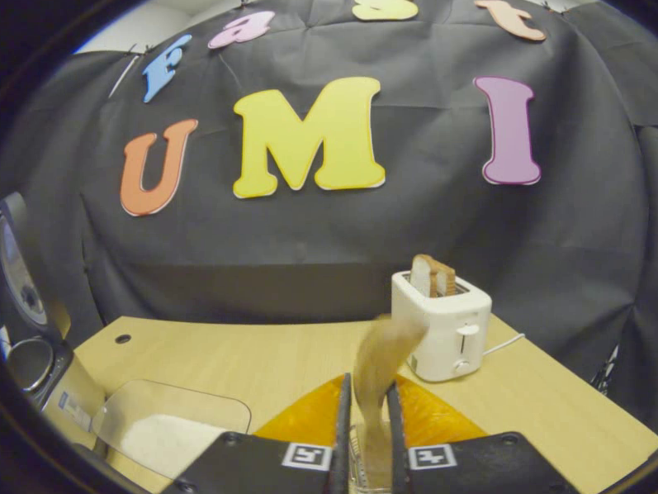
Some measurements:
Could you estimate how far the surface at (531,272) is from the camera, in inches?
20.9
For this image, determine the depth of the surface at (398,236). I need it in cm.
55.7
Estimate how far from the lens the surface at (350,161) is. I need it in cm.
55.0
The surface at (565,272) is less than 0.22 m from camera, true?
No
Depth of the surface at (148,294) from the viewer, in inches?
28.4
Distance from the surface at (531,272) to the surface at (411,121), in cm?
49.1
